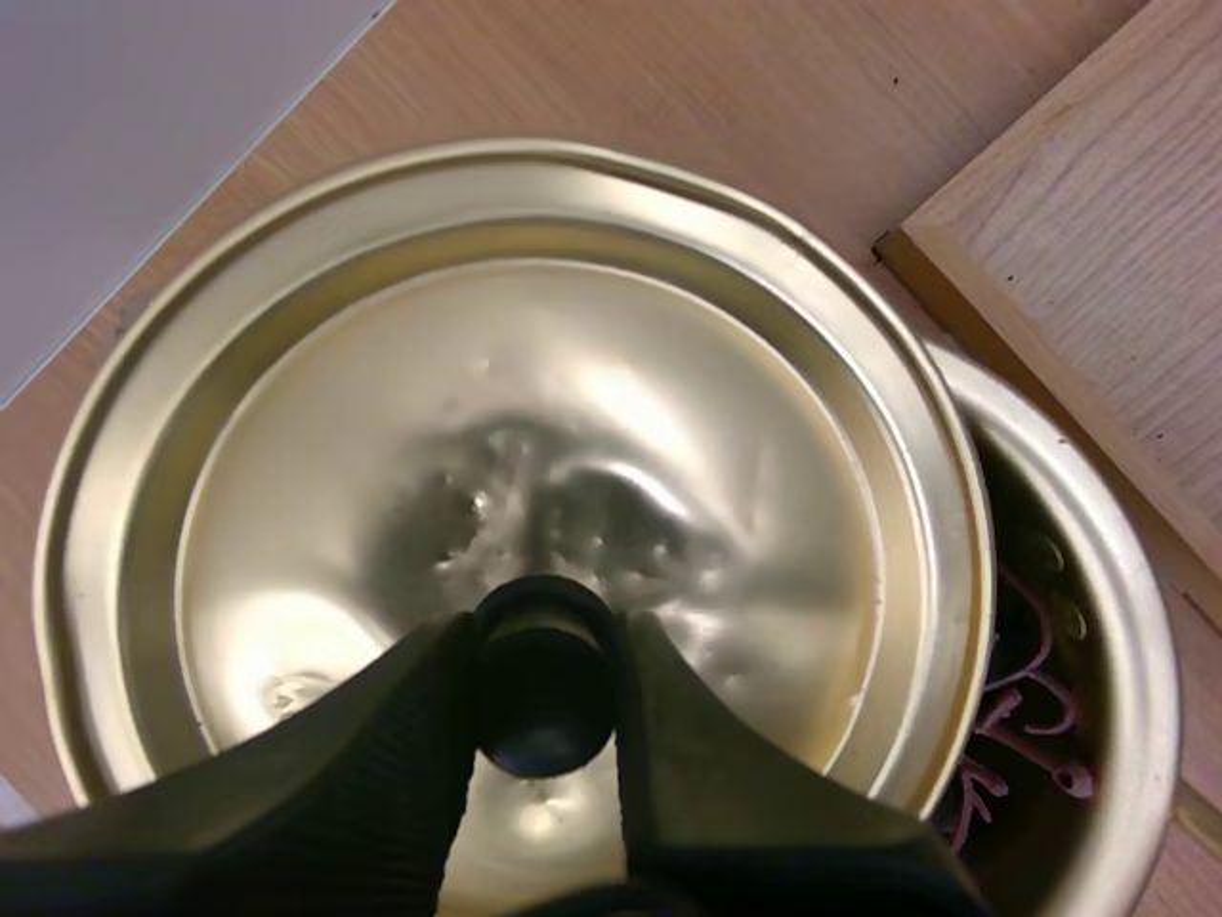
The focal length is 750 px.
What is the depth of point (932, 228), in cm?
18.5
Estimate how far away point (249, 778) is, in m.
0.07
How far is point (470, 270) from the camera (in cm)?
13.1
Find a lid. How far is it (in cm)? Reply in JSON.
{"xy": [472, 367], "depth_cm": 13.4}
